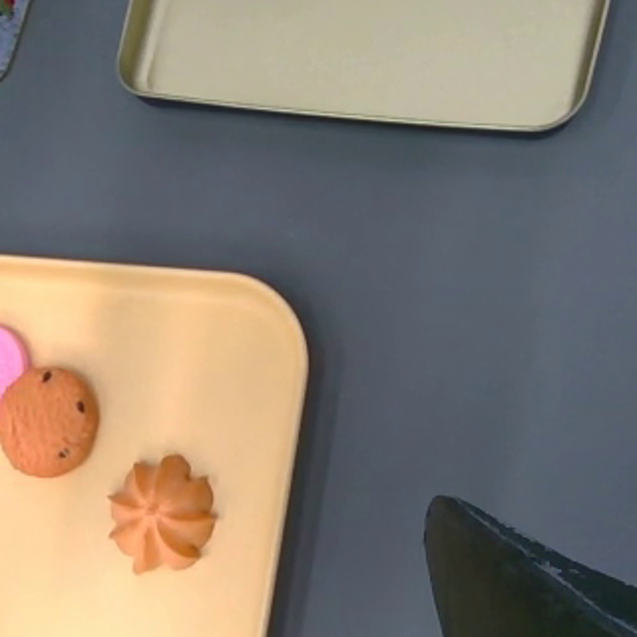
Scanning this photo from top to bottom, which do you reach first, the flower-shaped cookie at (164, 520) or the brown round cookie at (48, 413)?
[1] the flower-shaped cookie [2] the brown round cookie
[2]
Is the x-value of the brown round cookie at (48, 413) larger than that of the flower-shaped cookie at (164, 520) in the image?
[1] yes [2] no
[2]
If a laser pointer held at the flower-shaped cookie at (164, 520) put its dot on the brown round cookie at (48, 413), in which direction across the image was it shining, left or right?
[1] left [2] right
[1]
